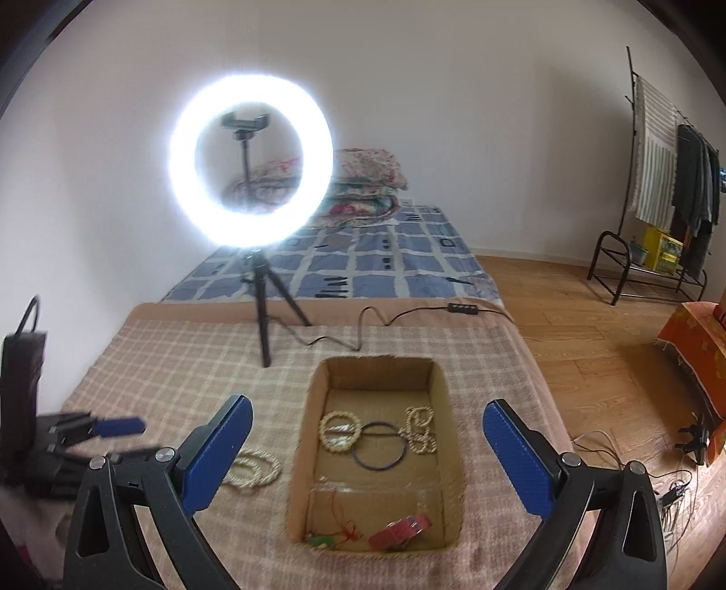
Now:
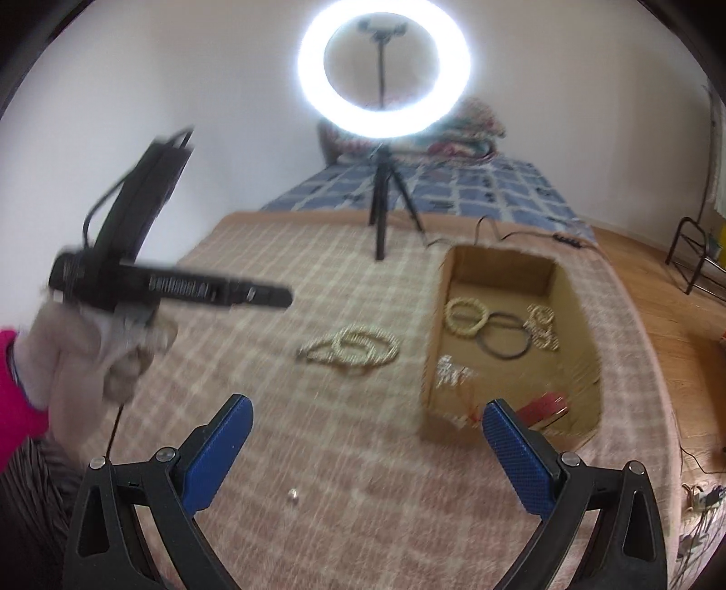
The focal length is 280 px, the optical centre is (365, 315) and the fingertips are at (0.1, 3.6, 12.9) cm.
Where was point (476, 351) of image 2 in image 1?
[351, 465]
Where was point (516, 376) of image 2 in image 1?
[390, 486]
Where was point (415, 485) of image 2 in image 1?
[304, 585]
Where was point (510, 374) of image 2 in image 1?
[385, 485]
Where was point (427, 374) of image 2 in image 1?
[297, 499]
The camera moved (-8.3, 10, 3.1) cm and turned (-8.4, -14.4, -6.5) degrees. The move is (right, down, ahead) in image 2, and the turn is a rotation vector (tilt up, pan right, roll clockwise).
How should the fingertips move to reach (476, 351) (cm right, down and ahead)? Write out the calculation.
In image 1: (351, 465)
Lens distortion: too large to triangulate
Estimated depth ≈ 30.3 cm
Right of the camera ≈ 12.8 cm
Down from the camera ≈ 4.1 cm
From the fingertips = (right, down, depth) − fingertips = (12.8, 4.1, 30.3) − (0.1, 3.6, 12.9) = (12.7, 0.5, 17.4) cm
Between the fingers? no
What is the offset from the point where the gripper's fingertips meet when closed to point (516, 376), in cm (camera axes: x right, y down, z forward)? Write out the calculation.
In image 1: (390, 486)
Lens distortion: too large to triangulate
Estimated depth ≈ 26.9 cm
Right of the camera ≈ 16.5 cm
Down from the camera ≈ 6.7 cm
From the fingertips = (right, down, depth) − fingertips = (16.5, 6.7, 26.9) − (0.1, 3.6, 12.9) = (16.4, 3.1, 14.0) cm
Between the fingers? no
